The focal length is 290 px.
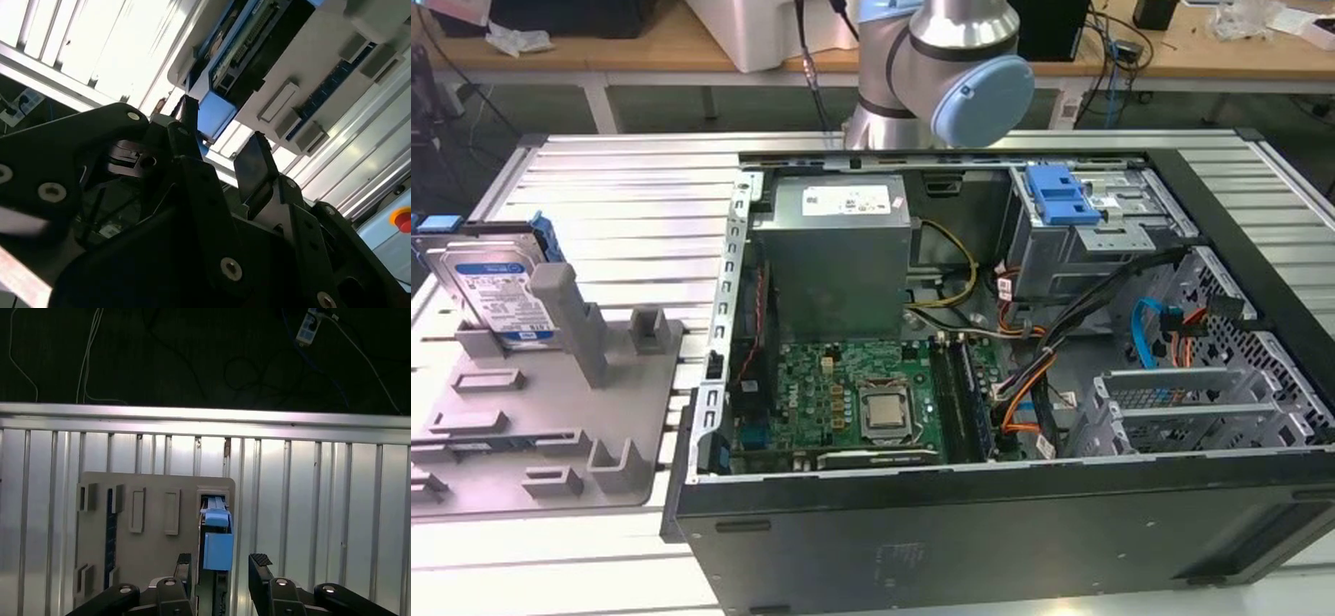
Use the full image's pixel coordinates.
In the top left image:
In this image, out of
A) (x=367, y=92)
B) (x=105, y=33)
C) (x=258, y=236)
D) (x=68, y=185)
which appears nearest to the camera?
(x=68, y=185)

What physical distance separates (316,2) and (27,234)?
15.3 cm

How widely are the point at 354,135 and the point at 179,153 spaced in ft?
1.124

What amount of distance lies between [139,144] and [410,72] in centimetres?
36.2

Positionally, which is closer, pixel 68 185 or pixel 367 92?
pixel 68 185

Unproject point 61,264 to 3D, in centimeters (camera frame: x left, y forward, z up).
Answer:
(3.2, 6.3, -2.5)

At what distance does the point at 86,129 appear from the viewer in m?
0.090

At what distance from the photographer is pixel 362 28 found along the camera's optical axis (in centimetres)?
16.6

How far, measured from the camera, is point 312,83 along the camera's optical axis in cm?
32.5

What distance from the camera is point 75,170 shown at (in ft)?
0.245

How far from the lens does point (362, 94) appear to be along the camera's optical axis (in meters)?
0.337

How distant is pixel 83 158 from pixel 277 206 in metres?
0.072

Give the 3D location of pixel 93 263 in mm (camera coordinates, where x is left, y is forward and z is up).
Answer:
(24, 62, -24)

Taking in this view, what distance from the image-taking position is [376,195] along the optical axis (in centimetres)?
44.0

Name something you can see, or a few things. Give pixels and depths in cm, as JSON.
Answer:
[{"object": "holder", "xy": [346, 40], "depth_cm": 30.0}, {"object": "disk", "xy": [261, 34], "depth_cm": 15.5}]

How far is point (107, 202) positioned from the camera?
146.9cm

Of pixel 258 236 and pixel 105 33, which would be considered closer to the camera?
pixel 258 236

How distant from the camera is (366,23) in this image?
162 millimetres
